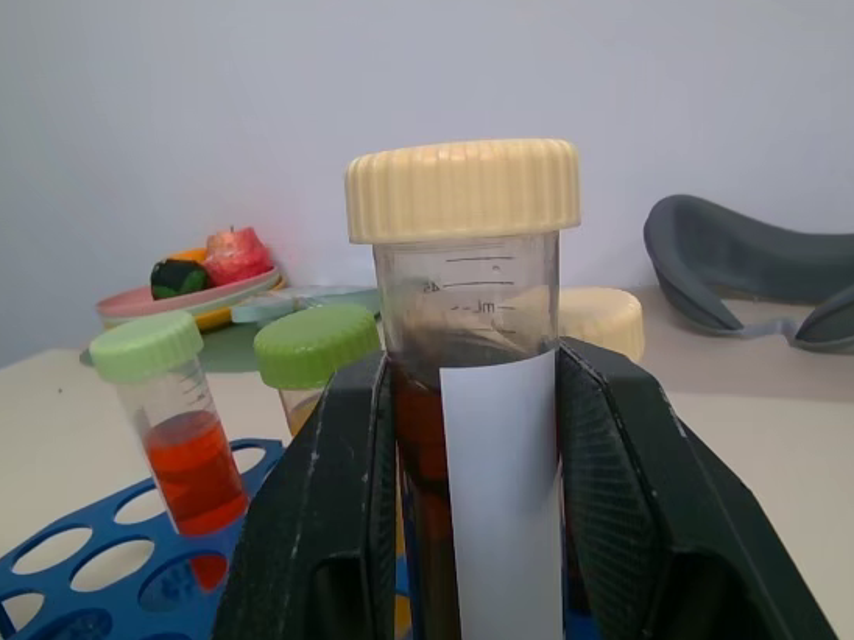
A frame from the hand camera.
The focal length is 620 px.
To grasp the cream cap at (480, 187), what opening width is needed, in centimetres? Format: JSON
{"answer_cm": 1.2}
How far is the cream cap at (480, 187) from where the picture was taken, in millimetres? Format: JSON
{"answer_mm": 77}
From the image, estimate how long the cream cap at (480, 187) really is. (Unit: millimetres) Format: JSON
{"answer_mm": 32}
